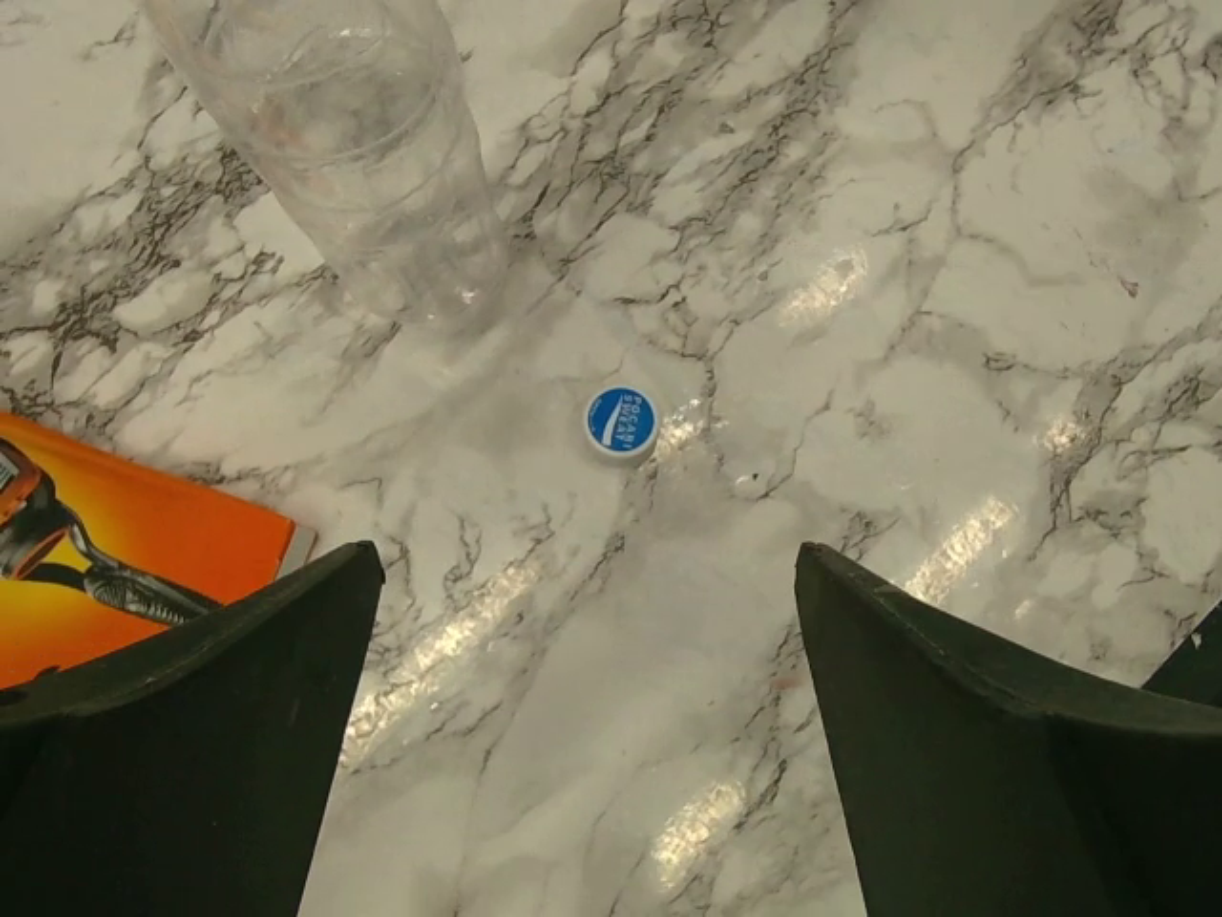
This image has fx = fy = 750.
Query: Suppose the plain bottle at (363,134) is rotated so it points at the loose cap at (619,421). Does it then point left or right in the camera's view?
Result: right
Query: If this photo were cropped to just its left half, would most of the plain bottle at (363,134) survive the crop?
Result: yes
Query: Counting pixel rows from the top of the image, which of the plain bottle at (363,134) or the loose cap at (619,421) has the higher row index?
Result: the loose cap
